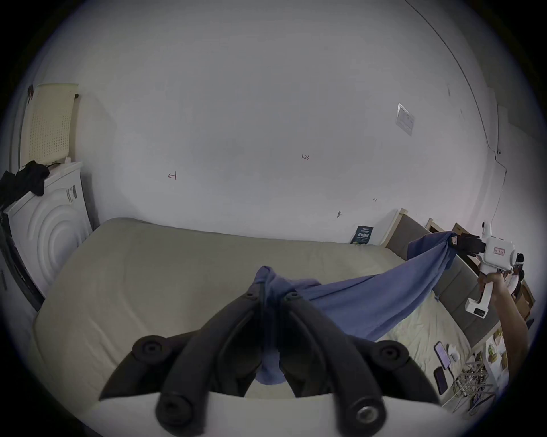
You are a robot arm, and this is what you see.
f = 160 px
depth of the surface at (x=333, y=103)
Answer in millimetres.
By my estimate, the surface at (x=333, y=103) is 644mm from the camera.
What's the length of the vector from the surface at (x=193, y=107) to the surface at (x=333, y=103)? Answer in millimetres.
The estimated distance from the surface at (x=333, y=103) to the surface at (x=193, y=107) is 670mm.
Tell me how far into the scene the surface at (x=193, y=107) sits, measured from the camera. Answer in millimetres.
From the lens, the surface at (x=193, y=107) is about 548mm away.
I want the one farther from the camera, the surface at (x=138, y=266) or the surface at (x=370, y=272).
Between the surface at (x=138, y=266) and the surface at (x=370, y=272), the more distant from the lens is the surface at (x=370, y=272).
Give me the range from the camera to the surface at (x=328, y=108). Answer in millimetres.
The range from the camera to the surface at (x=328, y=108) is 654mm.
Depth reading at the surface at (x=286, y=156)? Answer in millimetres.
Looking through the camera, the surface at (x=286, y=156) is about 746mm away.
